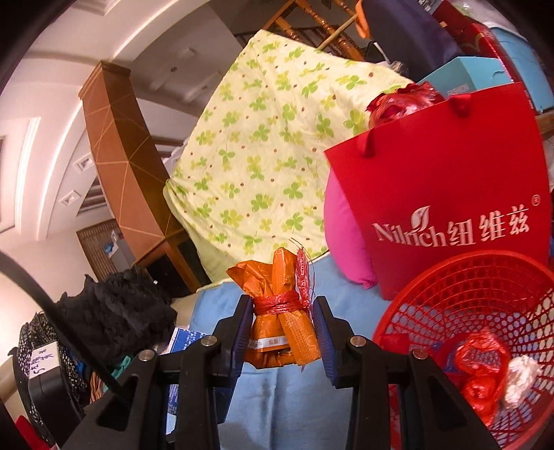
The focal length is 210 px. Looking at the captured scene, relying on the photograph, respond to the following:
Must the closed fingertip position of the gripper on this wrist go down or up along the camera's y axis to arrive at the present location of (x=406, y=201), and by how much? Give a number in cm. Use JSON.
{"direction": "up", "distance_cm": 9.0}

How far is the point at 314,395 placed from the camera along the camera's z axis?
0.286 metres

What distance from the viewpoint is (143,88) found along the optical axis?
1773 millimetres

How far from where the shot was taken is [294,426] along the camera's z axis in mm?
240

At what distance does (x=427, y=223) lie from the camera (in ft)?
0.735

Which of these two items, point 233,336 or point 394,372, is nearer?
point 394,372

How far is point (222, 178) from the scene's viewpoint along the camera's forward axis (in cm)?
117.6

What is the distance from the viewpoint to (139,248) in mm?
1212

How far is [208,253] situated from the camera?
130.5cm

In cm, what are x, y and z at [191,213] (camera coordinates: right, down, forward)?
(-54.8, -18.6, 121.6)

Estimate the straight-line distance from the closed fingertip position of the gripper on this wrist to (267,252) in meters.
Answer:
0.929

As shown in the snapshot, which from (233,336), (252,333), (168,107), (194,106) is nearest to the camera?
(233,336)

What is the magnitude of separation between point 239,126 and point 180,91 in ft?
8.096

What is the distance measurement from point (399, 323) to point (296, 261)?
171 mm

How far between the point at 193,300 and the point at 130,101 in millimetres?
1699

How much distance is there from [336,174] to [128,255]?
4667 millimetres

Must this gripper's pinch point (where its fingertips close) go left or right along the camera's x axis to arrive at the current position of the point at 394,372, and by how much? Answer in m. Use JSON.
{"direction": "right", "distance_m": 0.043}

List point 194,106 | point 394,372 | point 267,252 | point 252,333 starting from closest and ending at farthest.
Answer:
point 394,372 → point 252,333 → point 267,252 → point 194,106

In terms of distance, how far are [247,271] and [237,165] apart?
1.137 meters

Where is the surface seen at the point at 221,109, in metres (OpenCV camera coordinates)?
(-0.363, -0.826, 1.077)

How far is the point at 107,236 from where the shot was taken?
357.6cm

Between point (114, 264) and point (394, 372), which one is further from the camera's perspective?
point (114, 264)

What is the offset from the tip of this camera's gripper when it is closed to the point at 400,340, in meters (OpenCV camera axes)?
(0.121, 0.061, 0.047)

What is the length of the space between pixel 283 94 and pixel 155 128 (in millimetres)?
3045

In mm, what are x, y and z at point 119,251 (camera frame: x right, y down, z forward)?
(-3384, 153, 3549)

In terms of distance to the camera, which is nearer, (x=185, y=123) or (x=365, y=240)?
(x=365, y=240)

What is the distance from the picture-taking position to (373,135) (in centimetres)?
21.0
